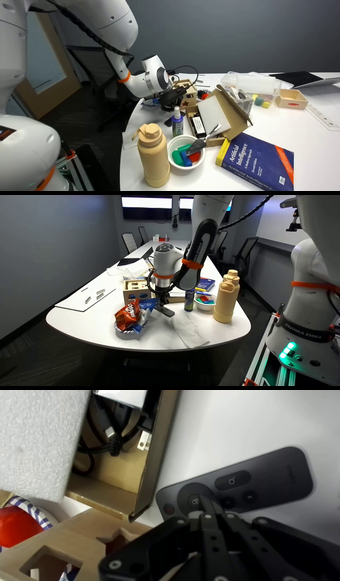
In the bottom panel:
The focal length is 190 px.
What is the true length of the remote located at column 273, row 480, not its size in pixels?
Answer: about 14.4 cm
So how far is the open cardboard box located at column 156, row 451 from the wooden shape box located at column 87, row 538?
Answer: about 10.5 cm
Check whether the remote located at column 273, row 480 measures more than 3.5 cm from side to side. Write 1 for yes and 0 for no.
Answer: 1
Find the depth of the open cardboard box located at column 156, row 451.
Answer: about 18.0 cm
